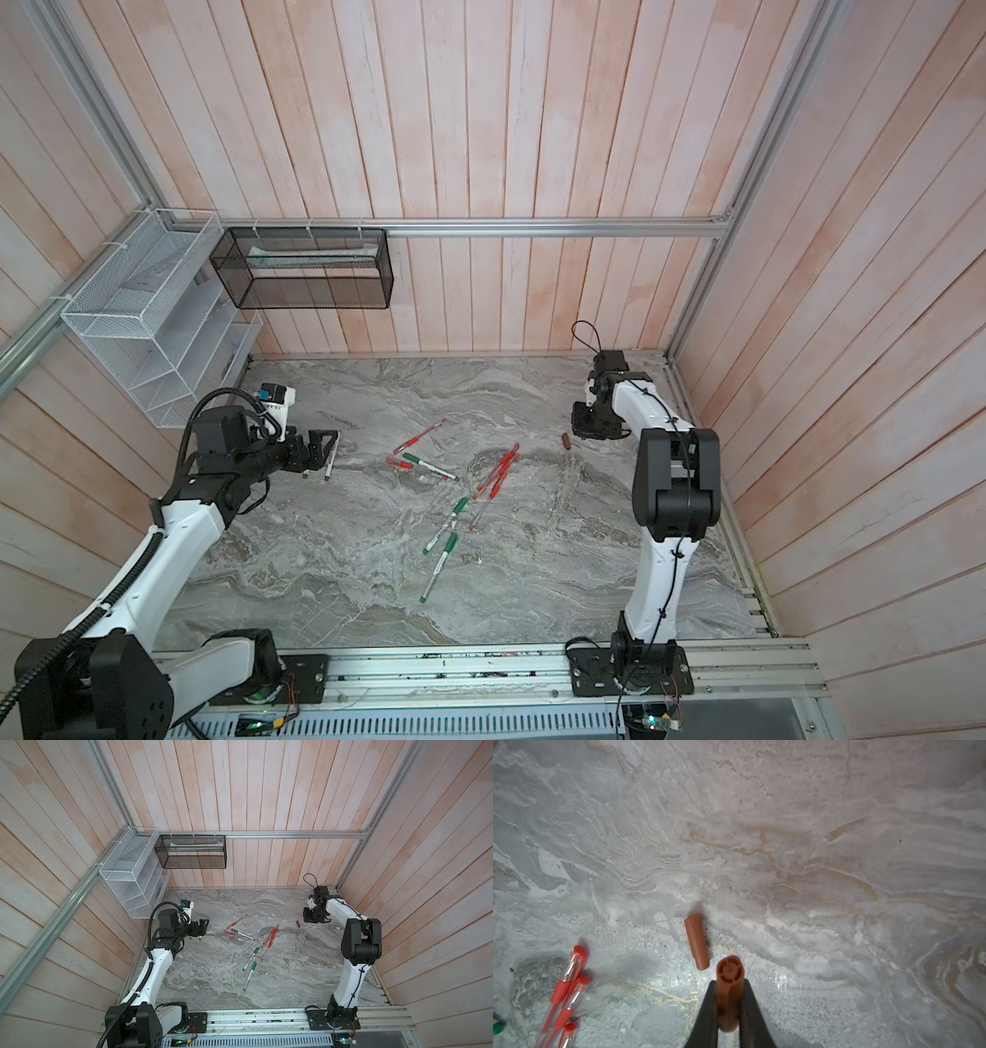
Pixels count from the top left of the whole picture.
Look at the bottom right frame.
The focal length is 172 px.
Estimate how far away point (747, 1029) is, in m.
0.062
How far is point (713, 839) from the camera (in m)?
0.126
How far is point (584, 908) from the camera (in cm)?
15.5
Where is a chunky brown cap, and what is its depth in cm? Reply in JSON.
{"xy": [729, 996], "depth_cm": 7.2}
